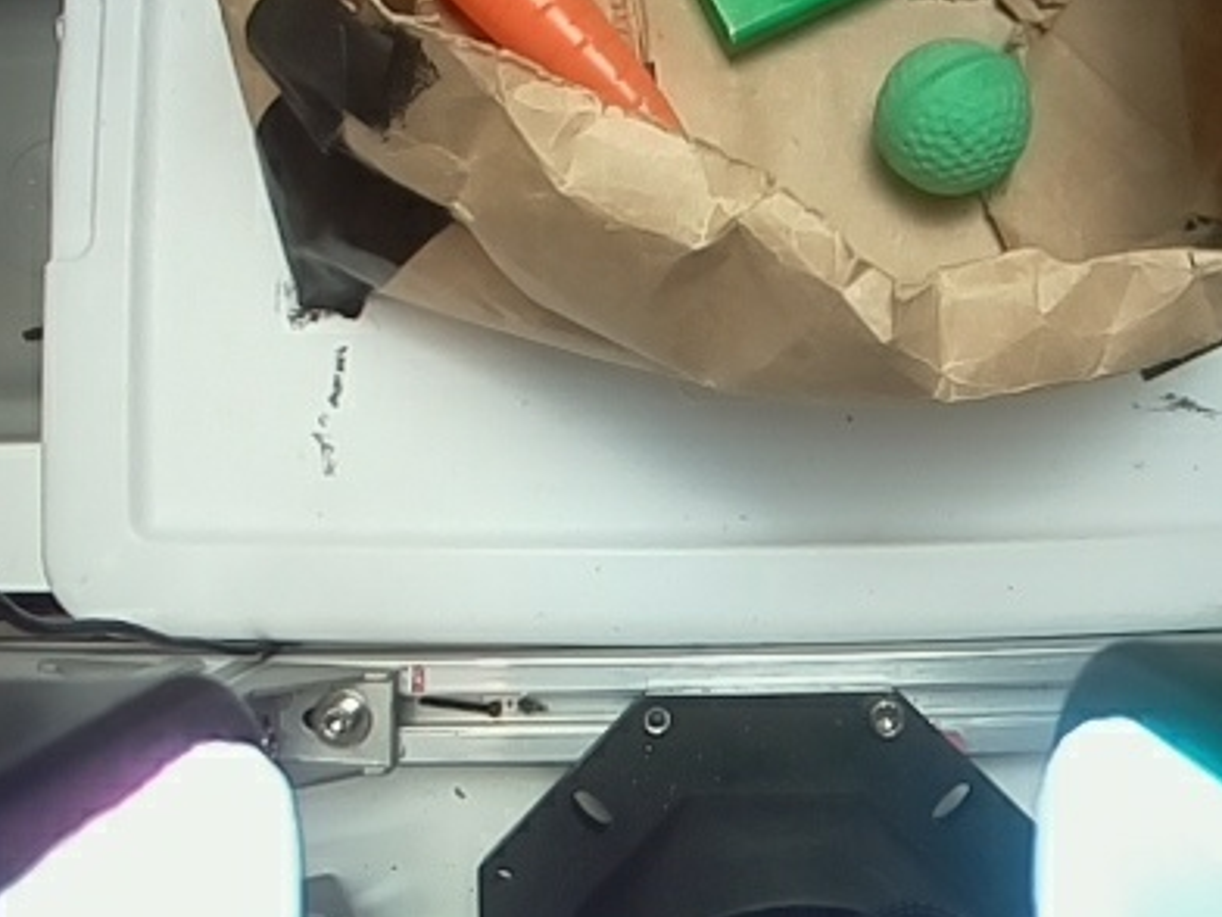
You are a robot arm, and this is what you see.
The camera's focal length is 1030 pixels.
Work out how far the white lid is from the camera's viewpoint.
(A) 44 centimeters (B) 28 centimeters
B
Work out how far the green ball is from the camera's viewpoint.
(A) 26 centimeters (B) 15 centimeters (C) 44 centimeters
A
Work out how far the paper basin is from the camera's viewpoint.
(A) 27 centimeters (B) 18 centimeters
B
